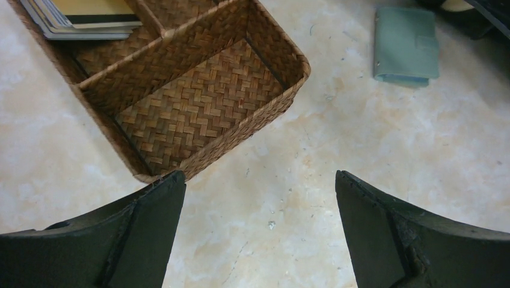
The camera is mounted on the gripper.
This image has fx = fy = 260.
What is the distance between the camera and the wicker basket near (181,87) in cm?
30.8
If you want to line up with the wicker basket, is it a left or a right move?
left
